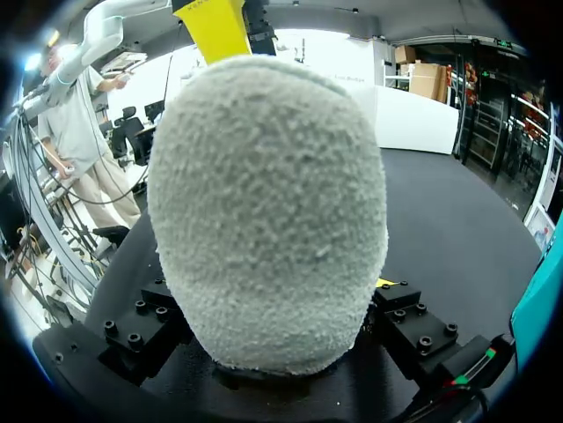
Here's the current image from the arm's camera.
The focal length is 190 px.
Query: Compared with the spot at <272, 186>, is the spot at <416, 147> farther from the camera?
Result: Yes
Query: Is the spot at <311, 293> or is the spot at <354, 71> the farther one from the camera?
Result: The spot at <354, 71>
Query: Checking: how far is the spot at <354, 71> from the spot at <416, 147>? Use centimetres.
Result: 450.8 cm
